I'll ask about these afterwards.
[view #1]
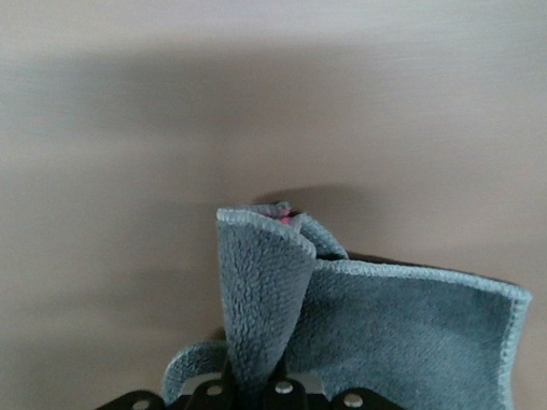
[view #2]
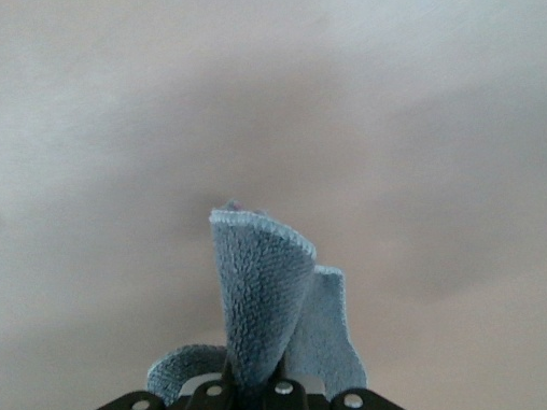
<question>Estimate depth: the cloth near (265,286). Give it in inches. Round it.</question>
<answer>About 5 inches.</answer>
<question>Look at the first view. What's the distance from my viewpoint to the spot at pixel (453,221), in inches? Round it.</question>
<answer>About 6 inches.</answer>
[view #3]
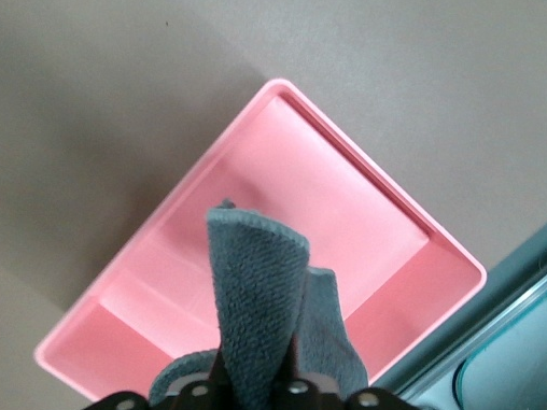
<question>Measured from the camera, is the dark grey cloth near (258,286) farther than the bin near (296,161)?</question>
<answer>No.</answer>
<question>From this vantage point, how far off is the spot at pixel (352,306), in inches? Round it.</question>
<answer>About 18 inches.</answer>
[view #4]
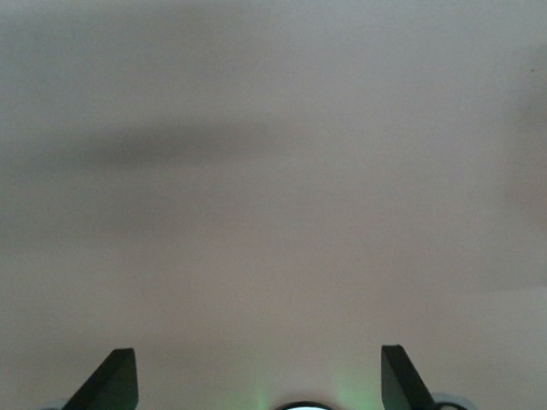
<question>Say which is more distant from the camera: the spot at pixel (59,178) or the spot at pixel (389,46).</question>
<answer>The spot at pixel (59,178).</answer>
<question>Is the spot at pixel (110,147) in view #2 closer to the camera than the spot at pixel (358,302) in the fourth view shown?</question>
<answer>Yes.</answer>
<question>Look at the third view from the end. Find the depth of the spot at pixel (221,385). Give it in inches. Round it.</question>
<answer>About 5 inches.</answer>
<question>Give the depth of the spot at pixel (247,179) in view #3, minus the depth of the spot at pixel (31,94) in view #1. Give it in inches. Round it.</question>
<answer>10 inches.</answer>
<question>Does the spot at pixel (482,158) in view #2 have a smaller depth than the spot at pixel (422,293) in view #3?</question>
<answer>Yes.</answer>
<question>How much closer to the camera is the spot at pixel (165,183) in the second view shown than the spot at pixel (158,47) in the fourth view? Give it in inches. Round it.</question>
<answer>4 inches.</answer>
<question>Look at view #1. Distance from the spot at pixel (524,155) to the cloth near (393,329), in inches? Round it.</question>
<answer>About 3 inches.</answer>
